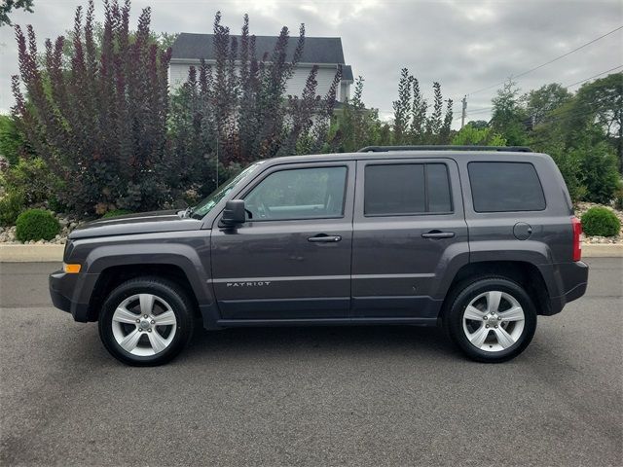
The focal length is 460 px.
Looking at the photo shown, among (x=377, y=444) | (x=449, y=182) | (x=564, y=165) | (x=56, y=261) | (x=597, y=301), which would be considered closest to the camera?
(x=377, y=444)

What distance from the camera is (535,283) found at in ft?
13.7

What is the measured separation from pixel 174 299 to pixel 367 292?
1640 mm

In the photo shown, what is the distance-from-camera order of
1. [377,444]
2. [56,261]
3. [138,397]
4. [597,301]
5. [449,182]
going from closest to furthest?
[377,444] < [138,397] < [449,182] < [597,301] < [56,261]

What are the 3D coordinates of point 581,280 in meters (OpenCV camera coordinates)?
(2.39, 0.42, 4.11)

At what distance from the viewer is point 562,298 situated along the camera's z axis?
409 centimetres

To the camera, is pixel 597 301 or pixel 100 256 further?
pixel 597 301

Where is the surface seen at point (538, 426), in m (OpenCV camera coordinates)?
(1.51, 1.28, 3.08)

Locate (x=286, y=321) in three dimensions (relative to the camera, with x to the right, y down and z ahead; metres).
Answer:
(-0.22, 0.77, 4.05)

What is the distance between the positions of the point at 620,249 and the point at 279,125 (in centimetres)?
733

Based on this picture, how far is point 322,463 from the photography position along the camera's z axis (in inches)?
105

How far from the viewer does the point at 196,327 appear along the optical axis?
5.07 m

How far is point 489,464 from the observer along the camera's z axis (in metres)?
2.66

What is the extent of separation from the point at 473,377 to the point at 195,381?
2.27 m

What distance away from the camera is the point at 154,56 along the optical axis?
8531 millimetres

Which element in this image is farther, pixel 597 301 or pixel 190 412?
pixel 597 301

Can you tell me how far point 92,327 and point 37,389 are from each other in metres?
1.50

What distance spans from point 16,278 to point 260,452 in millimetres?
6268

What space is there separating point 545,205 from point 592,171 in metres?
11.3

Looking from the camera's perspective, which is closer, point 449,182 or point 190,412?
point 190,412

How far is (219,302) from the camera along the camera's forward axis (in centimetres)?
396

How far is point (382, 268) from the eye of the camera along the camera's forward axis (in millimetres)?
3971

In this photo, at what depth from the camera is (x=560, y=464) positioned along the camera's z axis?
267cm
